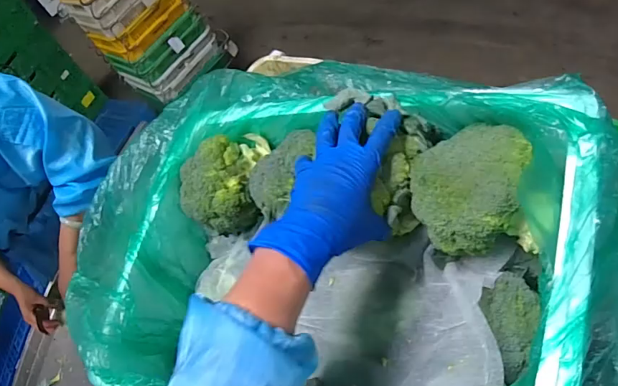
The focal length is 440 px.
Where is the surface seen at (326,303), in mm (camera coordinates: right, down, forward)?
(18, 127, 501)

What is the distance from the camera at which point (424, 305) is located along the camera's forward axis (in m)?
0.455

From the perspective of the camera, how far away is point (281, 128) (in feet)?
1.950

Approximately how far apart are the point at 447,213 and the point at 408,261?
0.415 ft

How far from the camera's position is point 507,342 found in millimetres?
377

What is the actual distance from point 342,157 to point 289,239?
98 millimetres

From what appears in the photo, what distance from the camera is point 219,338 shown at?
0.292 metres

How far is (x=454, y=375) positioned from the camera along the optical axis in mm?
381

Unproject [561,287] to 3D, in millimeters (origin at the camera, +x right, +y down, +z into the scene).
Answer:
(182, 68, 277)

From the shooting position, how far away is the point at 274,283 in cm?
32.0

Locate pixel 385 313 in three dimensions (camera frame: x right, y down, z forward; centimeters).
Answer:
(8.1, 13.0, 45.8)

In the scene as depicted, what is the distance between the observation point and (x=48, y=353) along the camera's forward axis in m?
0.921

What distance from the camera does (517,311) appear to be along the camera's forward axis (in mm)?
385

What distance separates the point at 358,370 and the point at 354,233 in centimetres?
16.7

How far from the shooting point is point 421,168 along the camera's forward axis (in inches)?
15.94
